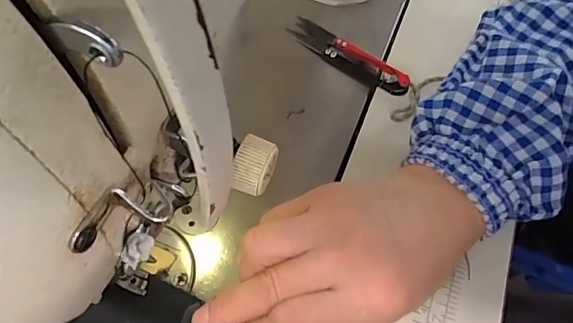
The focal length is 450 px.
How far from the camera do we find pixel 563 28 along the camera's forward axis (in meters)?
0.289

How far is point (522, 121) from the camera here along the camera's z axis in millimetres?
252

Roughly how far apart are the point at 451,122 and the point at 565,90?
0.067 meters

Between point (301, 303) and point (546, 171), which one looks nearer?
point (301, 303)

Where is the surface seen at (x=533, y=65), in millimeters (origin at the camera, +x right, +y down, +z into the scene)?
(147, -57, 264)

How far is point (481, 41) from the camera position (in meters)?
0.314

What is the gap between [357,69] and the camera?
340 millimetres

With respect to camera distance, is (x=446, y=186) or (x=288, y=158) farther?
(x=288, y=158)

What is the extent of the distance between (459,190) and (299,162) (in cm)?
27.6

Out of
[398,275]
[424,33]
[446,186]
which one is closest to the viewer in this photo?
[398,275]

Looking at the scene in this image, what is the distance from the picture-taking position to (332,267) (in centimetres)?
20.7

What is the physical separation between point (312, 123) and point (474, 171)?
0.263m

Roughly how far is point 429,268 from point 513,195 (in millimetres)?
69

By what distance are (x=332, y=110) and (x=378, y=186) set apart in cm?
25.5

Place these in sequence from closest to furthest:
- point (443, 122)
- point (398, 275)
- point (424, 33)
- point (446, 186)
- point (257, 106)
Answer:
point (398, 275) < point (446, 186) < point (443, 122) < point (424, 33) < point (257, 106)

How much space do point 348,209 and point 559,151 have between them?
0.404 ft

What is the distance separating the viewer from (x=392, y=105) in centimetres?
32.8

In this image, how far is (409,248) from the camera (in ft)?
0.706

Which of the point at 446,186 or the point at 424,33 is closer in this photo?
the point at 446,186

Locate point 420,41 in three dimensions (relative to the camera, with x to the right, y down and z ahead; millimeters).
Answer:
(114, -102, 379)

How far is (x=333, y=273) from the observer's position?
0.207 meters

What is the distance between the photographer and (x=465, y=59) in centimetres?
30.4

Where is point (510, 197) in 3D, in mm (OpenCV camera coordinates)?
(122, 19, 243)
